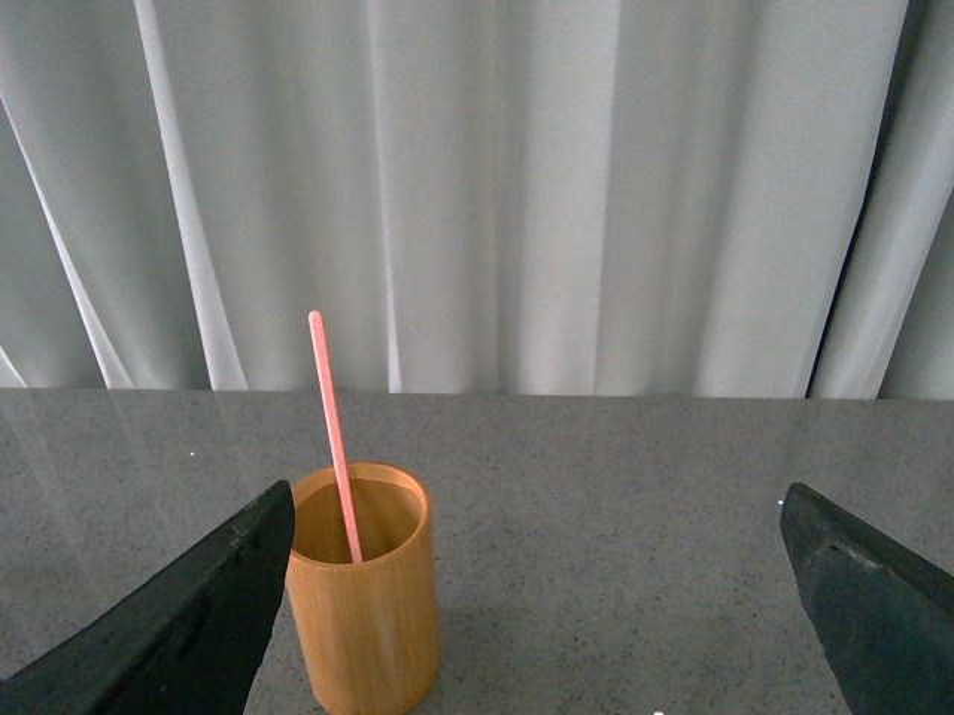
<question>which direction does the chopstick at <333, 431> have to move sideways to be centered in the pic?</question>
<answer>Right</answer>
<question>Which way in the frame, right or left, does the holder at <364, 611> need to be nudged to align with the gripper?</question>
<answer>Right</answer>
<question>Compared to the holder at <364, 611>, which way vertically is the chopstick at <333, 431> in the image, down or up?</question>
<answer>Up</answer>
